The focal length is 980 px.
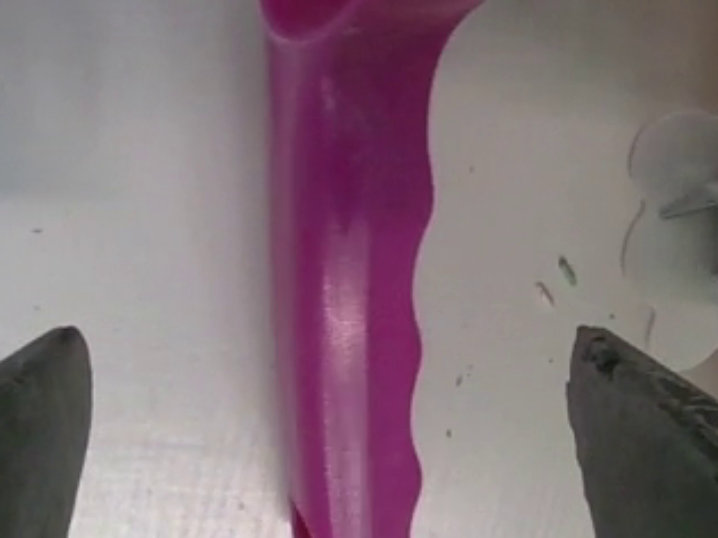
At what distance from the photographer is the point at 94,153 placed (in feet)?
0.554

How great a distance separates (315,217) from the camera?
0.153 m

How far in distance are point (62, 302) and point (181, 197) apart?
0.094 feet

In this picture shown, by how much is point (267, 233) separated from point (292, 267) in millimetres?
25

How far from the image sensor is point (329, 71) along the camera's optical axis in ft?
0.447

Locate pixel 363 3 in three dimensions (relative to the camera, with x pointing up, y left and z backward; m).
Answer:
(0.033, 0.000, -0.120)

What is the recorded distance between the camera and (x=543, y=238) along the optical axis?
20.3 centimetres

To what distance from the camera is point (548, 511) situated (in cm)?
22.9

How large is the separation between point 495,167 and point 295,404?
0.062 metres

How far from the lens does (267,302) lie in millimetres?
189

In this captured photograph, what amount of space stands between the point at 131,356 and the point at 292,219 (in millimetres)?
49

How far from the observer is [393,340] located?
0.546 ft

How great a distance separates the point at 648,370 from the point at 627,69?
92mm

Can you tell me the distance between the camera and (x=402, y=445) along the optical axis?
18.0 centimetres

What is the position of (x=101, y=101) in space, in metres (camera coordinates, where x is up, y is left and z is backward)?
(0.029, 0.044, -0.166)

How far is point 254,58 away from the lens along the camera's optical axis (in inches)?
6.77

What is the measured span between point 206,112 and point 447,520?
10.7 centimetres

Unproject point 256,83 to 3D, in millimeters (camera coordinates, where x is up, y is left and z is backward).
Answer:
(33, 18, -174)
